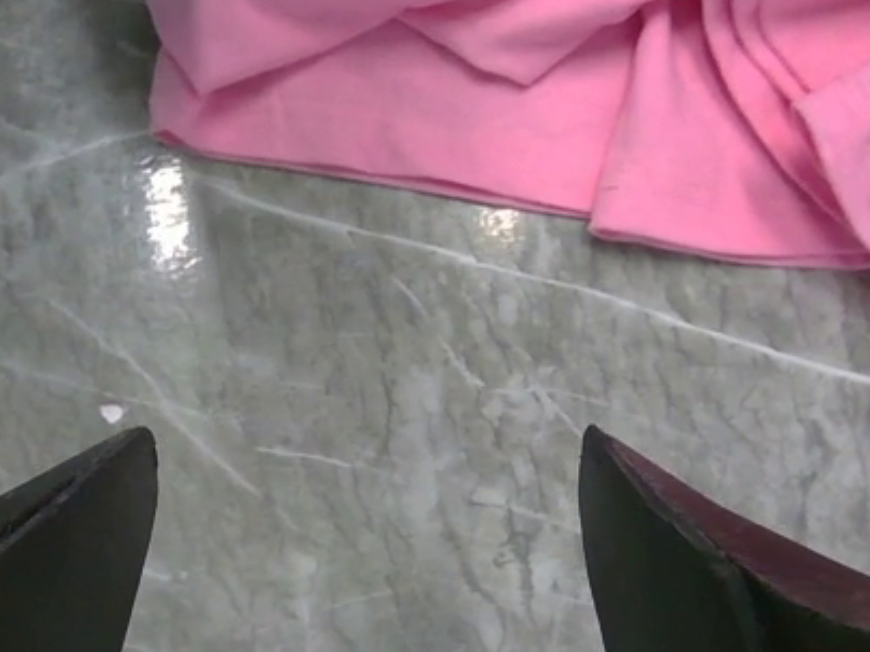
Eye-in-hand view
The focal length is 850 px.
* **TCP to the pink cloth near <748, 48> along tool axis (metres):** 0.16
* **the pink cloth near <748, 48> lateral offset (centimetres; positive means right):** +12
